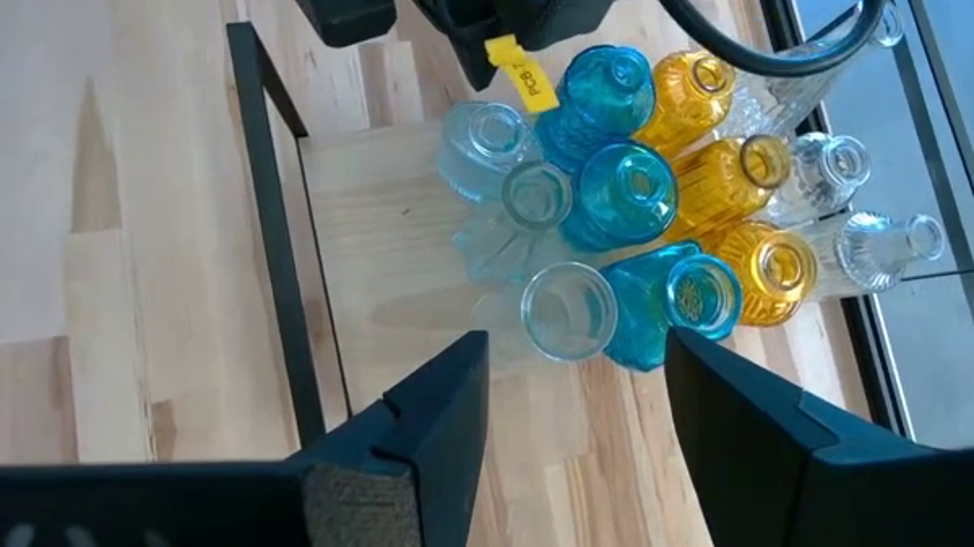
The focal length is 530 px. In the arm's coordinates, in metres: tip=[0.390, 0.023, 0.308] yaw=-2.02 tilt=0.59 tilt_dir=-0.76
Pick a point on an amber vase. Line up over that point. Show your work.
Amber vase: at (731, 174)
Where the gripper would land: (463, 365)
Error right in the picture ~ 0.154 m
Error up in the picture ~ 0.116 m
Picture right, in the arm's axes = (cos(yaw), sin(yaw)) = (cos(-2.02), sin(-2.02)) = (-0.434, -0.901)
Picture up, in the arm's axes = (-sin(yaw), cos(yaw)) = (0.901, -0.434)
Move = error right * picture right + error up * picture up = 0.154 * (-0.434, -0.901) + 0.116 * (0.901, -0.434) = (0.038, -0.189) m
Goal = tip + move = (0.390, 0.023) + (0.038, -0.189) = (0.428, -0.166) m
Length of the move = sqrt(0.038**2 + (-0.189)**2) = 0.193 m
Lined up to begin with (within 0.02 m)? 0.193 >= 0.02, so no
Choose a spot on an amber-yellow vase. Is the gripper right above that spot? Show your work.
Amber-yellow vase: at (767, 254)
Where the gripper would land: (463, 365)
Error right in the picture ~ 0.178 m
Error up in the picture ~ 0.068 m
Picture right, in the arm's axes = (cos(yaw), sin(yaw)) = (cos(-2.02), sin(-2.02)) = (-0.434, -0.901)
Picture up, in the arm's axes = (-sin(yaw), cos(yaw)) = (0.901, -0.434)
Move = error right * picture right + error up * picture up = 0.178 * (-0.434, -0.901) + 0.068 * (0.901, -0.434) = (-0.016, -0.190) m
Goal = tip + move = (0.390, 0.023) + (-0.016, -0.190) = (0.374, -0.167) m
Length of the move = sqrt((-0.016)**2 + (-0.190)**2) = 0.191 m
Lined up (within 0.02 m)? 0.191 >= 0.02, so no
